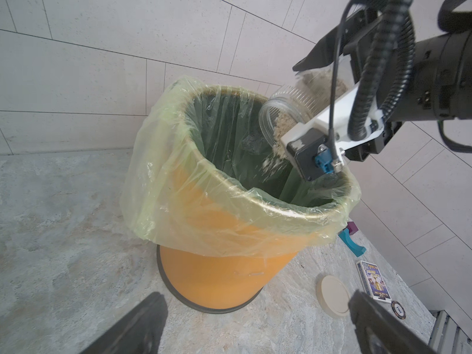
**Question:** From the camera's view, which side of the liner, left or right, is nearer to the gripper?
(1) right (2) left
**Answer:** (1) right

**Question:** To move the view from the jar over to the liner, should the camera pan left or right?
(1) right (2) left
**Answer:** (2) left

